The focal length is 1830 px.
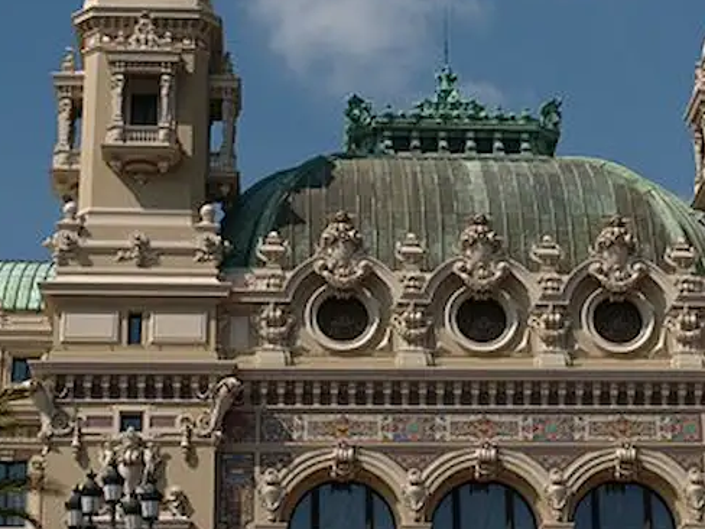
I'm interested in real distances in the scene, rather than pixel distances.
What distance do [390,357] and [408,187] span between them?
725 cm

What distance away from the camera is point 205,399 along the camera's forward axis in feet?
179

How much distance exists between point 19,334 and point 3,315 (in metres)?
0.87

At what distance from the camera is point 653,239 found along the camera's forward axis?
5952cm

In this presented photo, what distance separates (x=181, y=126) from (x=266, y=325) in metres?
7.49

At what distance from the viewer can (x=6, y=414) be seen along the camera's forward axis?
4062cm

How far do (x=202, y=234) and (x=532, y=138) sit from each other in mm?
15155

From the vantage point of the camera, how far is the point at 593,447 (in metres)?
54.7

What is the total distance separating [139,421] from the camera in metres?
54.5

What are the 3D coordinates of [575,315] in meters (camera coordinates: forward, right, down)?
(56.53, 6.91, 1.58)

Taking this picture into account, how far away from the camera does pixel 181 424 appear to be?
54.3 metres

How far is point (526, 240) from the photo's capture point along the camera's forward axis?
58888mm

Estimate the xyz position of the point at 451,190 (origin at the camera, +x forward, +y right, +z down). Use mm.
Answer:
(60506, 3262, -2451)

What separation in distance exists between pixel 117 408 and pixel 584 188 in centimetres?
1742

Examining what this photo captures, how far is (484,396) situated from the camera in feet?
181

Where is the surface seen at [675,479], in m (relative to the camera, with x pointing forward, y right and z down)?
(54.26, 9.66, 6.42)

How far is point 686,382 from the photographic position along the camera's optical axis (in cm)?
5518

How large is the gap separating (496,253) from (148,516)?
21697 mm
